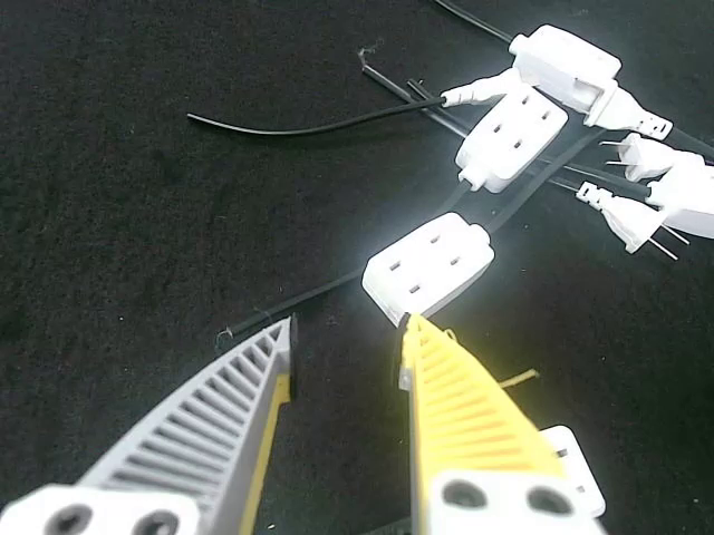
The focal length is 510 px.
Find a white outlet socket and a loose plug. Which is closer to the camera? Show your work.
White outlet socket: at (430, 264), depth ≈ 19.9 cm
Loose plug: at (625, 216), depth ≈ 23.5 cm
Depths: 19.9 < 23.5
Closer to the camera: white outlet socket
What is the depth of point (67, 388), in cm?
18.1
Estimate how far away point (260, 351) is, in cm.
11.1
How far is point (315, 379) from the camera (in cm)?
19.1
